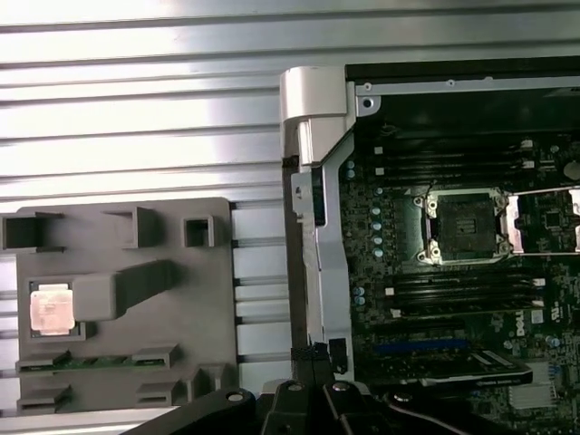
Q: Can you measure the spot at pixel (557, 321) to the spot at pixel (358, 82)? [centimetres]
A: 33.1 cm.
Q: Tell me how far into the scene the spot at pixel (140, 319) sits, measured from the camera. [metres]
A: 0.364 m.
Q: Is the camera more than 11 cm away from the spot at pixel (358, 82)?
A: Yes.
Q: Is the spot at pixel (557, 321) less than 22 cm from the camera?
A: No.
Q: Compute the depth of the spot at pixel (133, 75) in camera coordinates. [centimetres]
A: 37.8 cm.
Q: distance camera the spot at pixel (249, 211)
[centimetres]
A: 37.6 cm.
